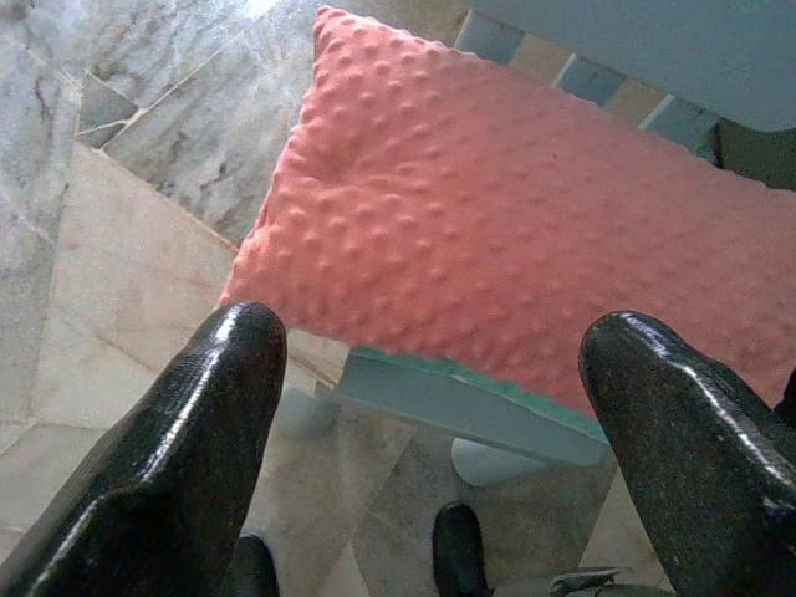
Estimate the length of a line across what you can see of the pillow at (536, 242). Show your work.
True span ≈ 21.1 cm
Edges: (491, 377), (585, 102)
Apparent span = √((585 - 491)² + (377 - 102)²) = 291 px
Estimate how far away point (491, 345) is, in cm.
32.0
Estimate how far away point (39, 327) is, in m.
0.657
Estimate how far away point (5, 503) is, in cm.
58.7
